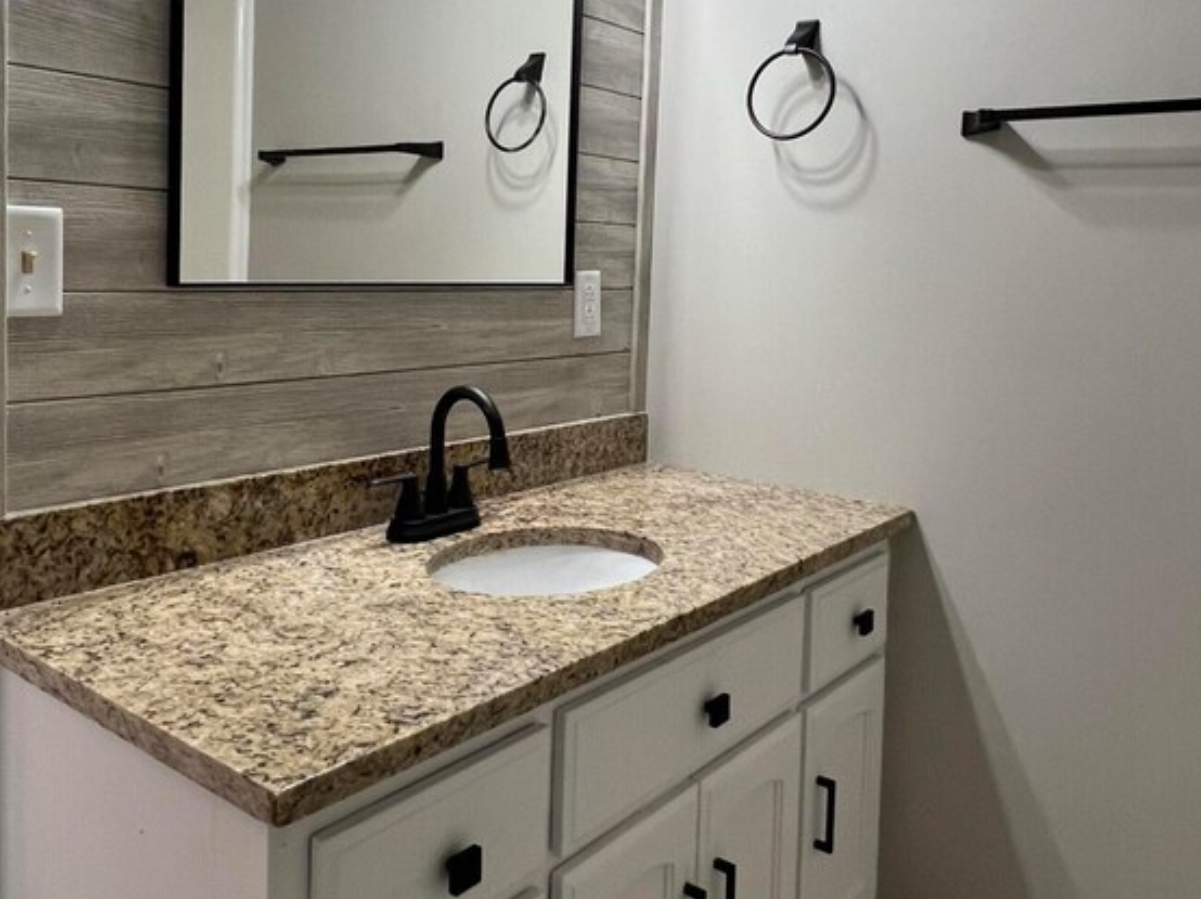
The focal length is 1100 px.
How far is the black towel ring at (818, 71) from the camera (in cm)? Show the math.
Endpoints: (797, 22), (797, 142)
Actual size ≈ 20.6 cm
Size in pixels = 142 - 22 = 120 px
Distance = focal length · actual size / size in pixels = 1100 · 20.6 / 120 = 188.8 cm
